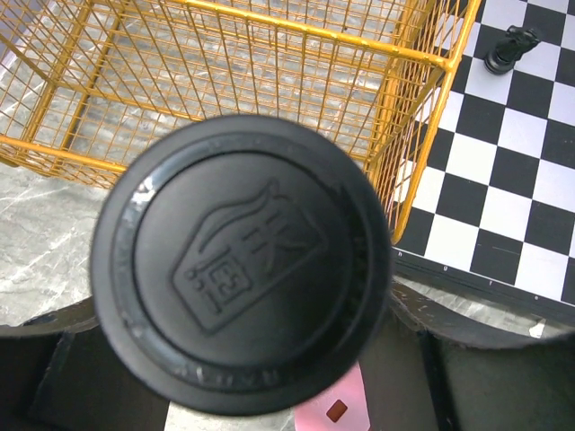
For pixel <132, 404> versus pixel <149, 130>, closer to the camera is pixel <132, 404>.
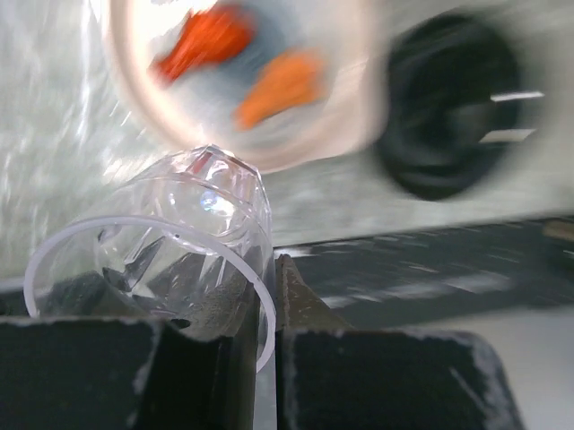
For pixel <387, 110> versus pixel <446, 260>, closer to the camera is pixel <387, 110>.
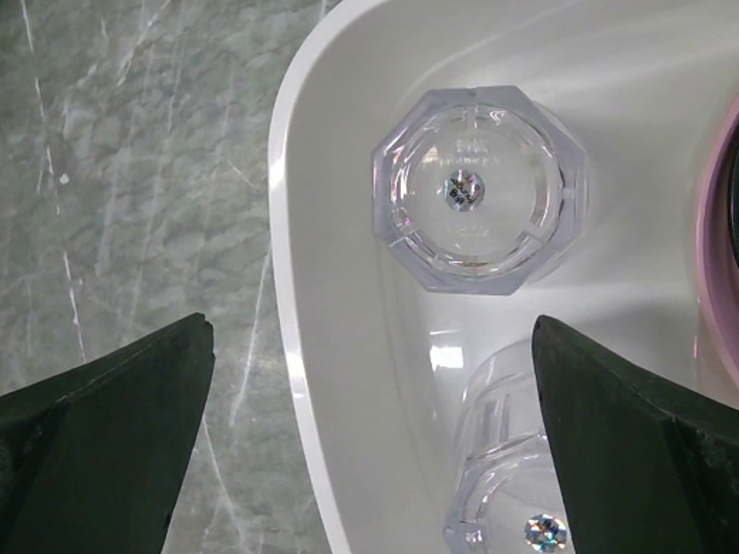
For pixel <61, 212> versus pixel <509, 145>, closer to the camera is pixel <509, 145>.
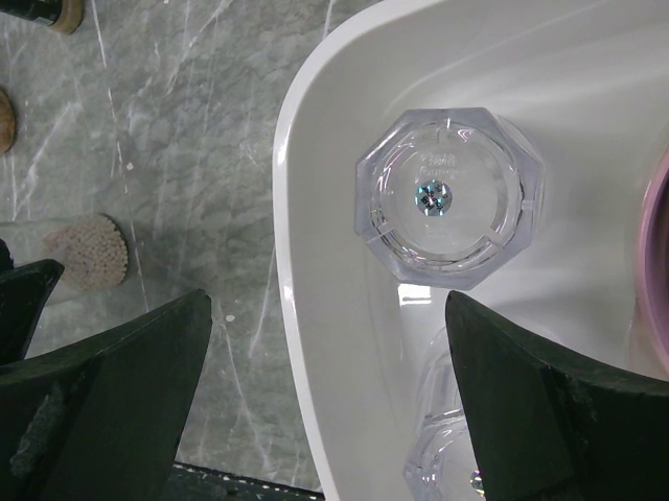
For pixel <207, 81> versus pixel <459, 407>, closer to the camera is pixel <459, 407>.
